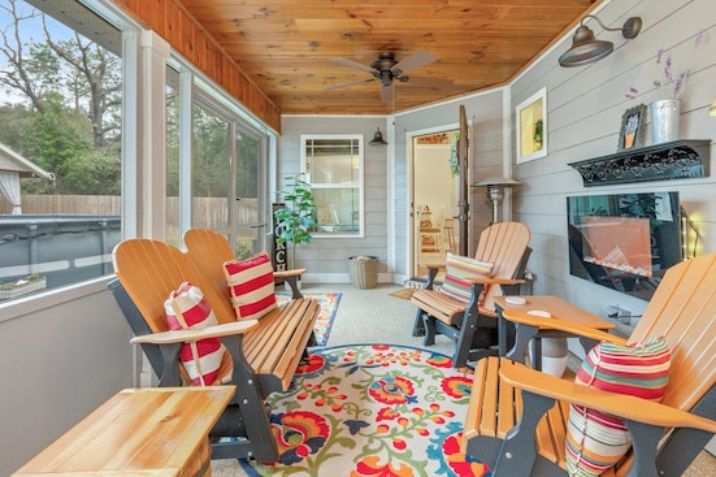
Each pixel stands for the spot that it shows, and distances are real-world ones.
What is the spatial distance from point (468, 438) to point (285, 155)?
5508mm

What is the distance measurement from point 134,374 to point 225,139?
8.74ft

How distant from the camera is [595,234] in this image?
2.61 meters

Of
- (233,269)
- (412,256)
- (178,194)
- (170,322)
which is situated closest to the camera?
(170,322)

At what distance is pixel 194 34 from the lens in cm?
315

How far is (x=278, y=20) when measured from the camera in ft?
10.4

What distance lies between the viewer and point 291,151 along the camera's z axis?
20.0 ft

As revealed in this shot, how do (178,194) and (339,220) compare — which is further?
(339,220)

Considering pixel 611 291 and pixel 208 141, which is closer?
pixel 611 291

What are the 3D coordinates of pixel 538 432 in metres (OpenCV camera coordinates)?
(0.64, 0.69, 1.28)

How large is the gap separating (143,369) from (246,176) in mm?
2993

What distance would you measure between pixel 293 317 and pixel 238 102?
277 centimetres

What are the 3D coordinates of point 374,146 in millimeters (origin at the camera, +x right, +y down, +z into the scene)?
(285, -1481, 5989)

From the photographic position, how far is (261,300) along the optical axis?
258 cm

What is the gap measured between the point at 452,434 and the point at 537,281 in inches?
92.4

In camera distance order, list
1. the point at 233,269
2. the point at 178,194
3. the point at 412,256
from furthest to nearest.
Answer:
1. the point at 412,256
2. the point at 178,194
3. the point at 233,269

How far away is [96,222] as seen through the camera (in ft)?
7.36

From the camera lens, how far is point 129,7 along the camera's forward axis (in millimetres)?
2291

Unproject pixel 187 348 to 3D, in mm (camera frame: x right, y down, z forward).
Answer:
(-754, 493, 1686)

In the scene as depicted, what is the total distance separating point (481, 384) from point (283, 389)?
0.87 meters

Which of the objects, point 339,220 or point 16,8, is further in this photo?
point 339,220

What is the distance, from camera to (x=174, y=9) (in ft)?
9.27

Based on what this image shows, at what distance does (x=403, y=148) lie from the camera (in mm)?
5800
